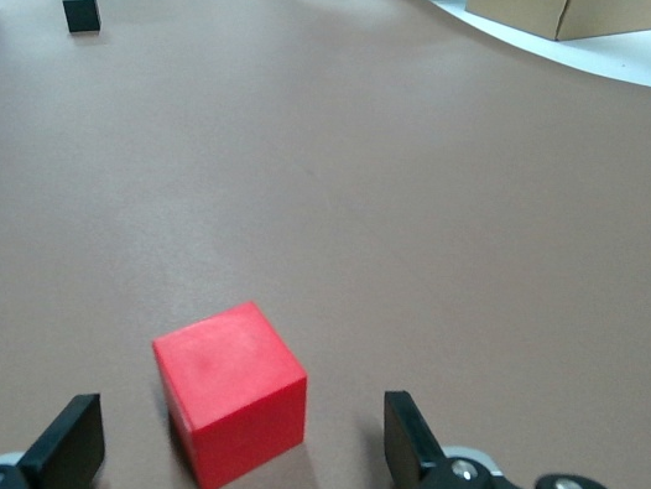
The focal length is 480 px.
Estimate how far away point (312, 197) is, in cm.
27.1
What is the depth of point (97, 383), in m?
0.173
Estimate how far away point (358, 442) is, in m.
0.154
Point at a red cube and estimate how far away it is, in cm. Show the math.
Pixel: (235, 384)
Endpoints: (208, 319), (265, 460)
Apparent size = √((265 − 208)² + (460 − 319)²) = 152 px
Actual size ≈ 4.7 cm
Distance from the camera = focal length × actual size ÷ apparent size = 480 × 4.7 ÷ 152 = 14.8 cm
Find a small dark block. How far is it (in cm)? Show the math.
Pixel: (81, 8)
Endpoints: (65, 14), (98, 11)
Apparent size = √((98 − 65)² + (14 − 11)²) = 33 px
Actual size ≈ 3.7 cm
Distance from the camera = focal length × actual size ÷ apparent size = 480 × 3.7 ÷ 33 = 53.8 cm
